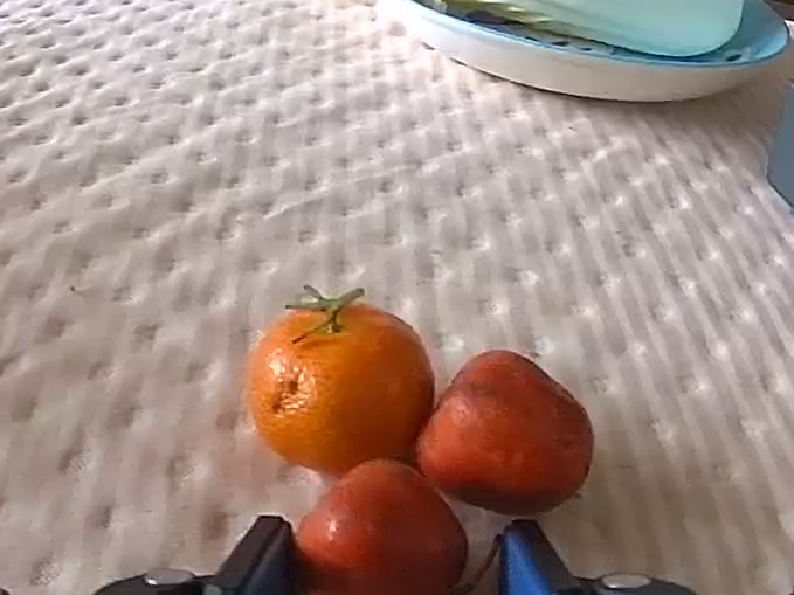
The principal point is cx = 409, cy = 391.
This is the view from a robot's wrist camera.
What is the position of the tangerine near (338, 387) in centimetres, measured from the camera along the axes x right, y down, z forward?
(-1.2, 1.0, 17.4)
